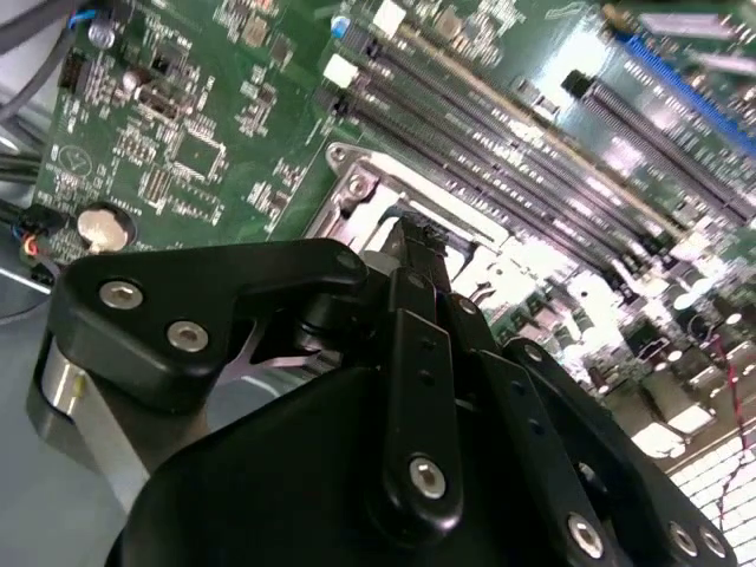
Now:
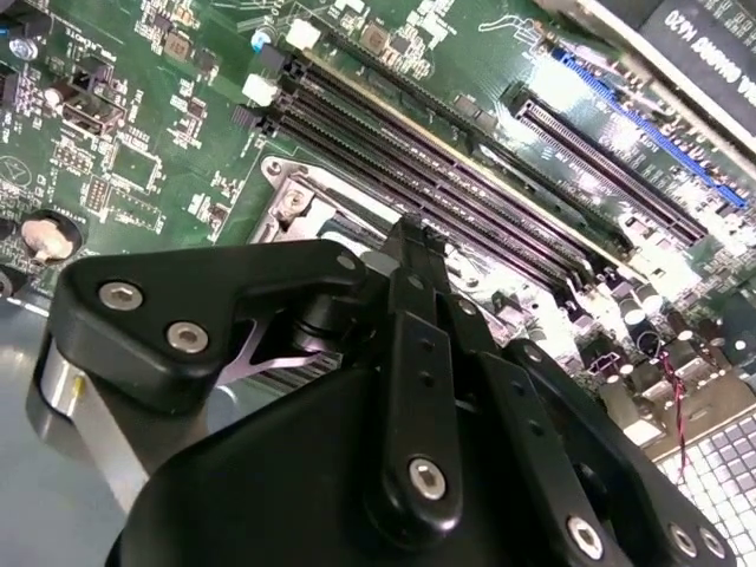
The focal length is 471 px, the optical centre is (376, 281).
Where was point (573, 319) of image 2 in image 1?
[628, 303]
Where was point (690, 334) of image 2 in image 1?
[738, 318]
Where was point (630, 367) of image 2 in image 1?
[678, 354]
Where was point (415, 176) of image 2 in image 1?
[476, 162]
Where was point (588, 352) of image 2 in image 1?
[636, 340]
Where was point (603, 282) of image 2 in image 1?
[655, 266]
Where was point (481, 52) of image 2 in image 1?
[547, 38]
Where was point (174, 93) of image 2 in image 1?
[245, 80]
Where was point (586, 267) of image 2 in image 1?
[638, 252]
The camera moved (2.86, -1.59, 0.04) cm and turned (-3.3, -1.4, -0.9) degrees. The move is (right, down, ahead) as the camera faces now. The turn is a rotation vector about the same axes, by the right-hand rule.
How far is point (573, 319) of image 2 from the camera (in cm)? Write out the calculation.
Same point in image 1: (628, 303)
Lens distortion: small
Corrected for the turn = (628, 303) rotated by (3.3, 1.4, 0.9) degrees = (642, 280)
Shift in x = 642 - 573 = 69 px
Pixels from centre = 642 - 376 = 266 px
Depth = (focal length × move right - pixels from centre × move ahead) / shift = (471 × 2.86 - 266 × 0.04) / 69 = (1347.06 - 10.64) / 69 = 1336.42 / 69 = 19.4 cm
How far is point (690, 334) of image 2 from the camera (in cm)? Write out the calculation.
Same point in image 1: (738, 318)
Lens distortion: small
Corrected for the turn = (738, 318) rotated by (3.3, 1.4, 0.9) degrees = (755, 297)
Shift in x = 755 - 690 = 65 px
Pixels from centre = 755 - 376 = 379 px
Depth = (focal length × move right - pixels from centre × move ahead) / shift = (471 × 2.86 - 379 × 0.04) / 65 = (1347.06 - 15.16) / 65 = 1331.9 / 65 = 20.5 cm
